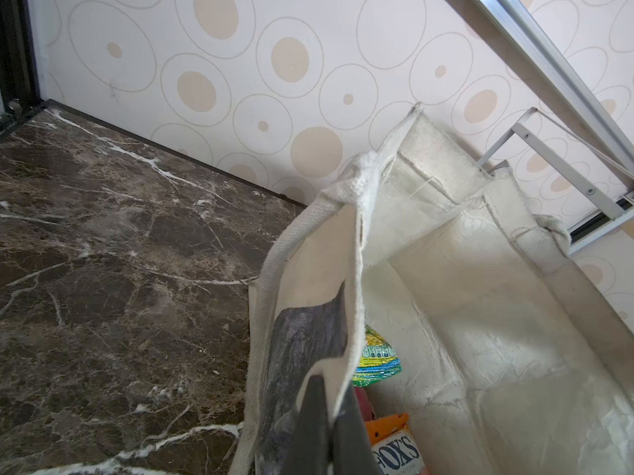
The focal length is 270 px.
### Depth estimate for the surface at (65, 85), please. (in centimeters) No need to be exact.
42

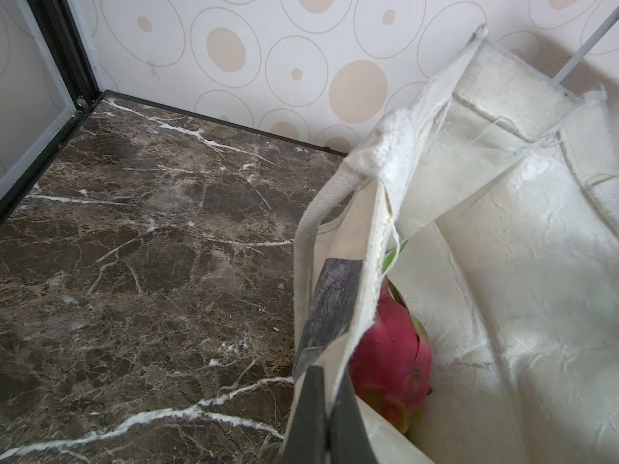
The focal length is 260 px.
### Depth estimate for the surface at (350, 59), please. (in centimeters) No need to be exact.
42

